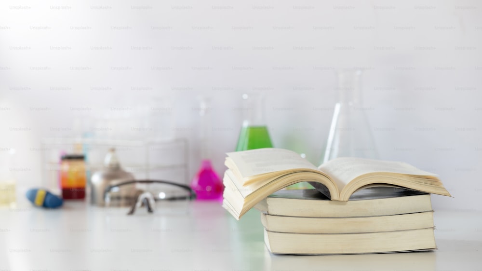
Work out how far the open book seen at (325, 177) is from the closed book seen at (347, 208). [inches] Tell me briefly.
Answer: The distance is about 1.8 inches.
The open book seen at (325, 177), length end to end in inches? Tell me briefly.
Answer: It's 9.4 inches long.
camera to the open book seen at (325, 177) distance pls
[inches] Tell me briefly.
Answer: It's about 30.5 inches away.
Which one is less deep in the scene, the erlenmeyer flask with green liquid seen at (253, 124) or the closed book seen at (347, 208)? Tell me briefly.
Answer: The closed book is in front.
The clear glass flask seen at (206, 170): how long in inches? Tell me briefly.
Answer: It's 6.8 inches long.
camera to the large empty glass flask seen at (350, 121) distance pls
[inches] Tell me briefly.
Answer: Roughly 42.1 inches.
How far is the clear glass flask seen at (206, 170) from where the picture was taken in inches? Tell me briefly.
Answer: It's 46.5 inches away.
